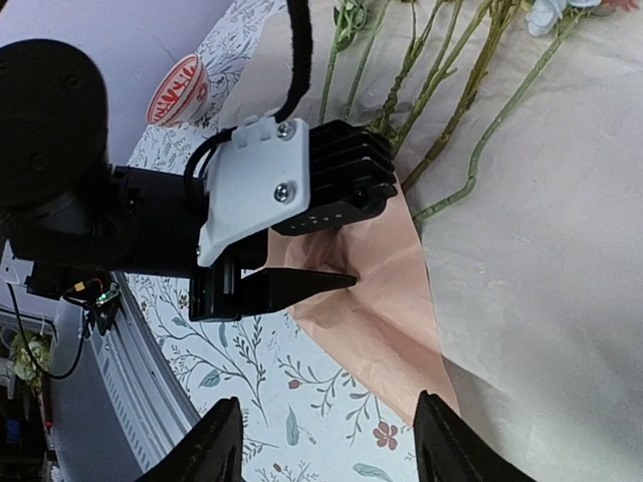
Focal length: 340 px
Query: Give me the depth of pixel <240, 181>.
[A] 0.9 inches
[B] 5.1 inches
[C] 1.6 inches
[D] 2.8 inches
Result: B
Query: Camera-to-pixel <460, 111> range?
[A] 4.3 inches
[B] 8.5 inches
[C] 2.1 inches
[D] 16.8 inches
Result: B
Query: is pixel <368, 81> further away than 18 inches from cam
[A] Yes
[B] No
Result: B
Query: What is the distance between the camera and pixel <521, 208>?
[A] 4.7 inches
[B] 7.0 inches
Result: B
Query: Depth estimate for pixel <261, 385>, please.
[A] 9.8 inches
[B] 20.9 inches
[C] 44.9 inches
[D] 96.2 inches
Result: A
